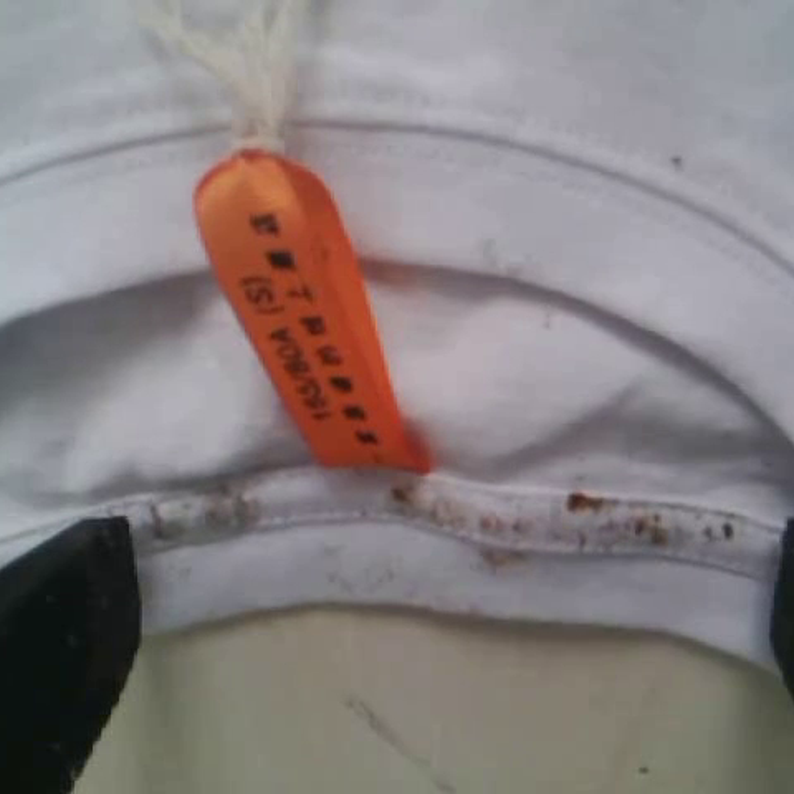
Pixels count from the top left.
The orange neck tag - right of the hand or not? Yes or no?

no

Please estimate the fingertips' distance from the stained ribbed collar.

1.1 cm in a straight line.

From the wrist camera's point of view, how high or low is the orange neck tag relative to the gripper's aim?

Offset is 4.0 cm up.

